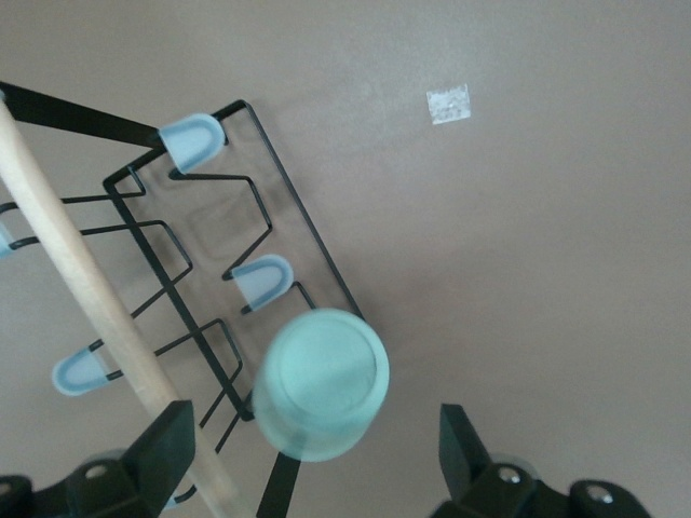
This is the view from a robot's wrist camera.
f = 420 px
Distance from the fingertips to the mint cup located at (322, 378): 4.5 centimetres.
